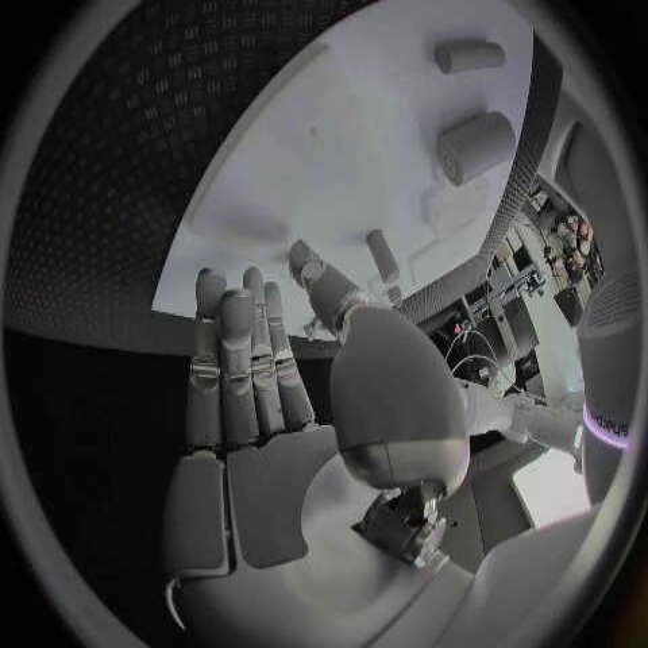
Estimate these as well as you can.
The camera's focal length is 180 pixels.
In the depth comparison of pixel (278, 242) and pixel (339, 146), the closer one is pixel (339, 146).
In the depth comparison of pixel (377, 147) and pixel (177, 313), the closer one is pixel (377, 147).
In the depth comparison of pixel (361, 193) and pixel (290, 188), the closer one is pixel (290, 188).
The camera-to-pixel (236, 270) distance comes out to 15.5 cm.
